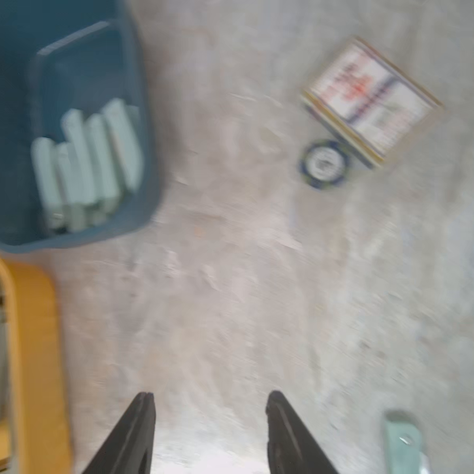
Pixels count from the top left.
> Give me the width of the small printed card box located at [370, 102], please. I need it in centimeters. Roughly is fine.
around 9 centimeters
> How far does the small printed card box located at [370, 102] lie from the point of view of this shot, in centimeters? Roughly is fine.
around 22 centimeters
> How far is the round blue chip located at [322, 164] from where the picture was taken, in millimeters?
around 234 millimeters
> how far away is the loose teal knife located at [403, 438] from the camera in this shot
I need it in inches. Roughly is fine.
around 8 inches
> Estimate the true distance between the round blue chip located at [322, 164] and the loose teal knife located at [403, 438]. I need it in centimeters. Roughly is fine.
around 21 centimeters
